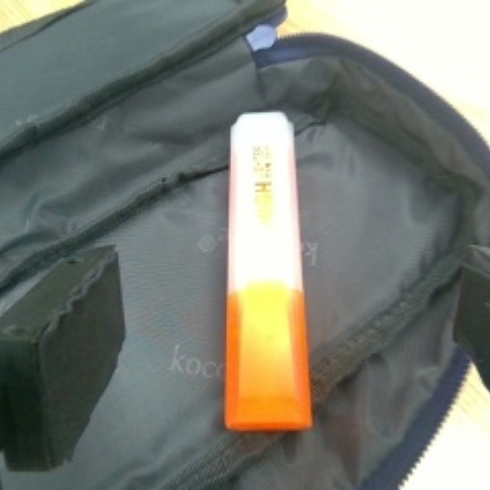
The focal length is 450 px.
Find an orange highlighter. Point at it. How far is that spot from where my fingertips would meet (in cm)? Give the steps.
Where the fingertips would meet: pixel (285, 270), depth: about 11.2 cm
Orange highlighter: pixel (264, 276), depth: about 14.1 cm
Ahead = object depth - fingertip depth = 14.1 - 11.2 = 2.9 cm
Right of the fingertips: about -0.4 cm
Down from the fingertips: about 0.4 cm
Straight-line distance = sqrt(ahead^2 + right^2 + down^2) = sqrt(2.9^2 + (-0.4)^2 + 0.4^2) = 3.0 cm
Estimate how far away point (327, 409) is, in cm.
13.3
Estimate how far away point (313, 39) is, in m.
0.18
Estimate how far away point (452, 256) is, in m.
0.15
